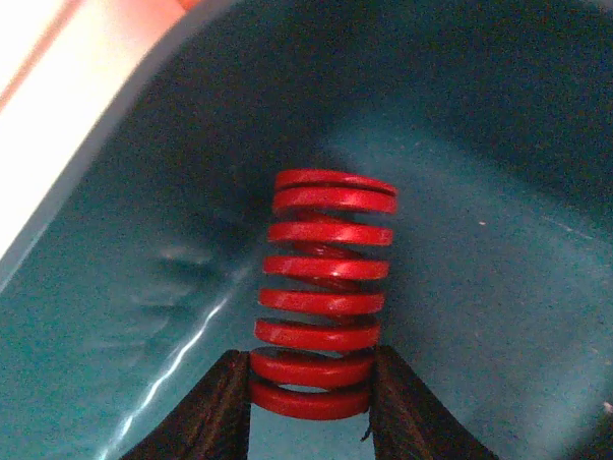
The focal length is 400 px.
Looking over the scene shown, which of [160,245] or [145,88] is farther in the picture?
[160,245]

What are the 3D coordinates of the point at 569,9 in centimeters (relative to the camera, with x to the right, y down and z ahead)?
(3.7, -3.1, 5.5)

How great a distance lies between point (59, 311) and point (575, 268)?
123 millimetres

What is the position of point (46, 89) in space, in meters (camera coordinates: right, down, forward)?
(-0.062, -0.034, 0.094)

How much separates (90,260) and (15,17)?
0.052 m

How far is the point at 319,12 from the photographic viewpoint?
74 mm

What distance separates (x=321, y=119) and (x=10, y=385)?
0.331 ft

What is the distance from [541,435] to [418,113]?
0.278 feet

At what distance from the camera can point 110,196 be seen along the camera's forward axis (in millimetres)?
81

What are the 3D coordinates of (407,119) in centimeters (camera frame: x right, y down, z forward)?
(2.7, -2.9, 10.4)

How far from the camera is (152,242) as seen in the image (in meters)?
0.098

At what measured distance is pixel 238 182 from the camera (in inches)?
4.13

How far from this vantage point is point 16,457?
11.0 centimetres

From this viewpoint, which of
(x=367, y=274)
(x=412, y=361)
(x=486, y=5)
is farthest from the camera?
(x=412, y=361)

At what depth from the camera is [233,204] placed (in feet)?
0.359

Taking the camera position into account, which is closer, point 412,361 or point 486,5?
point 486,5

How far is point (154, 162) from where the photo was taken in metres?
0.083

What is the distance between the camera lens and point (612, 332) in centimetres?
9.2

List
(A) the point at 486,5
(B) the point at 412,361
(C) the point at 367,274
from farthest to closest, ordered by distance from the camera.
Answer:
(B) the point at 412,361
(C) the point at 367,274
(A) the point at 486,5

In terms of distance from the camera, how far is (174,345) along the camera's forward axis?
0.418 ft

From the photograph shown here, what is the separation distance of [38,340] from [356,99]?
96 mm

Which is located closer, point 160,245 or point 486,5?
point 486,5

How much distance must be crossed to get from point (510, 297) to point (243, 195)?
0.249ft
